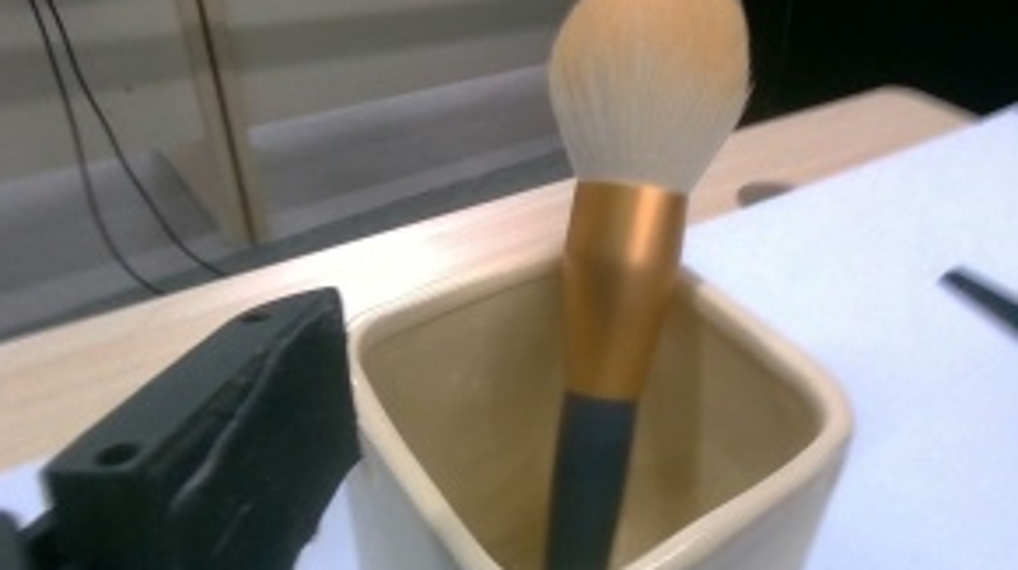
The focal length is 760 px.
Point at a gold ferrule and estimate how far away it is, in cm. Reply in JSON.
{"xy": [627, 218], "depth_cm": 15.7}
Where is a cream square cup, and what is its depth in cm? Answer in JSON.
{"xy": [743, 421], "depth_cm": 17.1}
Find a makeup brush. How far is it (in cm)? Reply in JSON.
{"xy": [648, 61], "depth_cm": 14.7}
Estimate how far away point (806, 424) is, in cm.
15.0
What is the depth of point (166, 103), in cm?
120.0
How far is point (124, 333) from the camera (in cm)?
32.3
